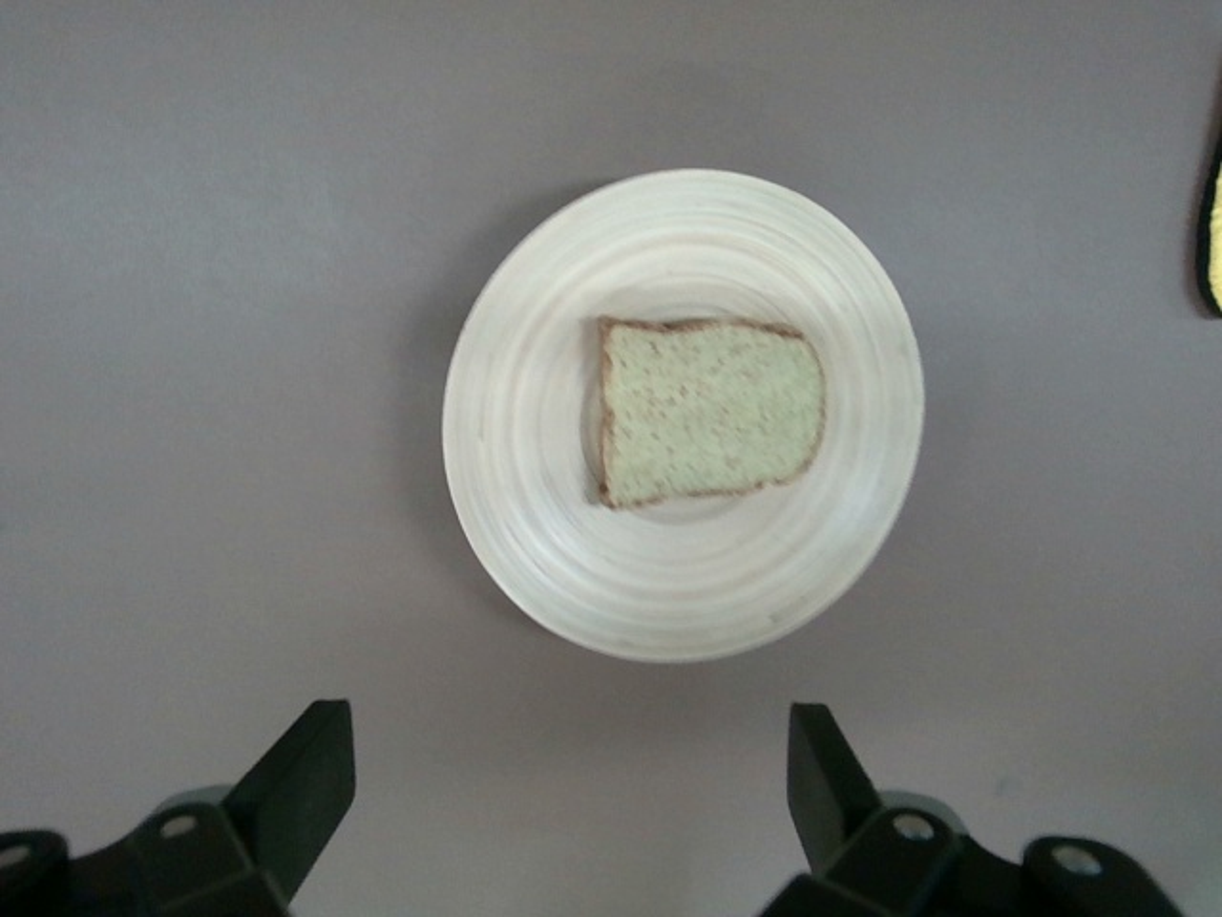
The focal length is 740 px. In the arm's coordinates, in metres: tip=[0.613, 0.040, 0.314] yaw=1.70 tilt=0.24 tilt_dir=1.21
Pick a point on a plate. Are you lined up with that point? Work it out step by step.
Plate: at (537, 518)
Spot straight below the gripper: (496, 477)
Offset right in the picture: about 0.025 m
Offset up in the picture: about -0.028 m
Picture right, in the arm's axes = (cos(yaw), sin(yaw)) = (cos(1.70), sin(1.70)) = (-0.129, 0.992)
Picture up, in the arm's axes = (-sin(yaw), cos(yaw)) = (-0.992, -0.129)
Move = offset right * picture right + offset up * picture up = 0.025 * (-0.129, 0.992) + (-0.028) * (-0.992, -0.129) = (0.025, 0.028) m
Goal = tip + move = (0.613, 0.040) + (0.025, 0.028) = (0.638, 0.068) m
Length of the move = sqrt(0.025^2 + 0.028^2) = 0.038 m
Lined up (within 0.02 m)? 0.038 >= 0.02, so no
